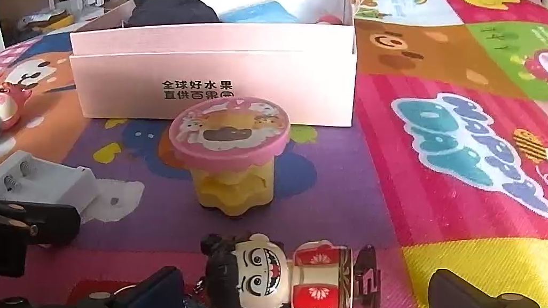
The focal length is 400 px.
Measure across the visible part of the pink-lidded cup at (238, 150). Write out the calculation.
True size ~ 5.8 cm
Endpoints: (215, 98), (263, 204)
Size in pixels = sqrt((263 - 215)**2 + (204 - 98)**2) = 116 px
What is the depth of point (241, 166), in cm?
16.0
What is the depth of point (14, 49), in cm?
41.5
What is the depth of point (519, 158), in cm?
25.4
